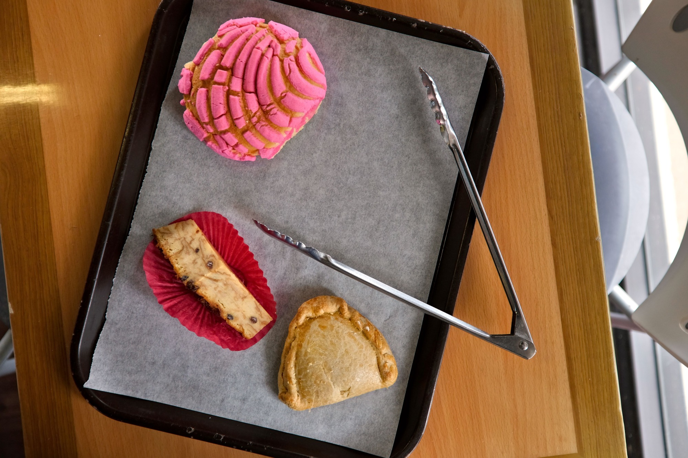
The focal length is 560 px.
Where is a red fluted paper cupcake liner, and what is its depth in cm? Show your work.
Position in the image: (190, 300)
Opposite edges: (170, 223), (251, 344)
Apparent size = √((251 - 170)² + (344 - 223)²) = 146 px
Actual size ≈ 13.9 cm
Distance = focal length × actual size / apparent size = 560 × 13.9 / 146 = 53.3 cm
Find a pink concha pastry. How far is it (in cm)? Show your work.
Position in the image: (251, 89)
Opposite edges: (196, 135), (307, 41)
Apparent size = √((307 - 196)² + (135 - 41)²) = 145 px
Actual size ≈ 13.5 cm
Distance = focal length × actual size / apparent size = 560 × 13.5 / 145 = 52.1 cm
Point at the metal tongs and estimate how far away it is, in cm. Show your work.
Position in the image: (517, 320)
Opposite edges: (418, 69), (523, 357)
Apparent size = √((523 - 418)² + (357 - 69)²) = 307 px
Actual size ≈ 29.3 cm
Distance = focal length × actual size / apparent size = 560 × 29.3 / 307 = 53.4 cm
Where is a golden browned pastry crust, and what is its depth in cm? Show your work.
Position in the image: (332, 355)
Opposite edges: (277, 378), (382, 335)
Apparent size = √((382 - 277)² + (378 - 335)²) = 113 px
Actual size ≈ 10.9 cm
Distance = focal length × actual size / apparent size = 560 × 10.9 / 113 = 54.0 cm
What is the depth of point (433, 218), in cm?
55.7
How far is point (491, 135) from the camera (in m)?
0.547
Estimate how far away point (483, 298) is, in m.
0.564
